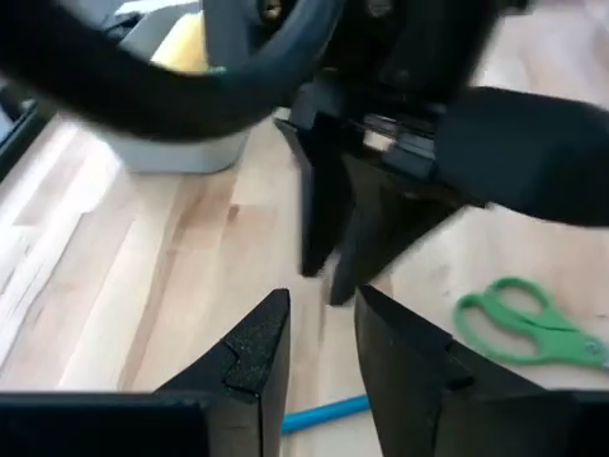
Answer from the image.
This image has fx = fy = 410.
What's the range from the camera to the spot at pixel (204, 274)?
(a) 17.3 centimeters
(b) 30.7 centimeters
(b) 30.7 centimeters
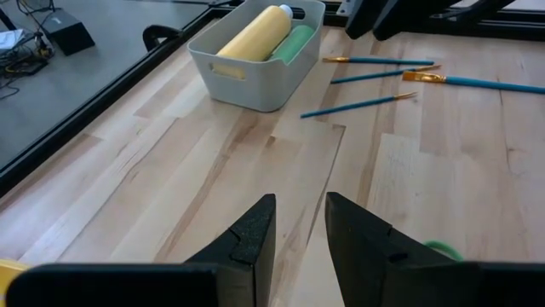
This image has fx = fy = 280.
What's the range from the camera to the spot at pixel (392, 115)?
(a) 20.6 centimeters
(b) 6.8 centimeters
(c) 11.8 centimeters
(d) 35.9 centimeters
(d) 35.9 centimeters
